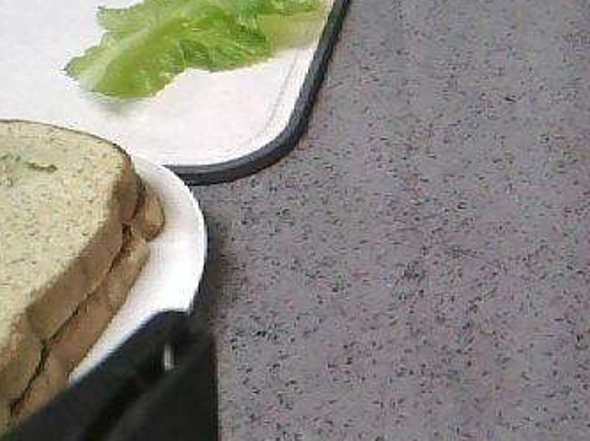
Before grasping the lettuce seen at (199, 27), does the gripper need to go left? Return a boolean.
True
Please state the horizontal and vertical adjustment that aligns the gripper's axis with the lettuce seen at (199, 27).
12.6cm to the left, then 4.9cm down.
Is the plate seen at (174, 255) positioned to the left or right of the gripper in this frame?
Left.
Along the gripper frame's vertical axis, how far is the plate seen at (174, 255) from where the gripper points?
10.5cm down.
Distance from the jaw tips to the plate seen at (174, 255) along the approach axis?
Roughly 22.0cm.
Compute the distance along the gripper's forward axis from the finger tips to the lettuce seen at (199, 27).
Roughly 37.9cm.
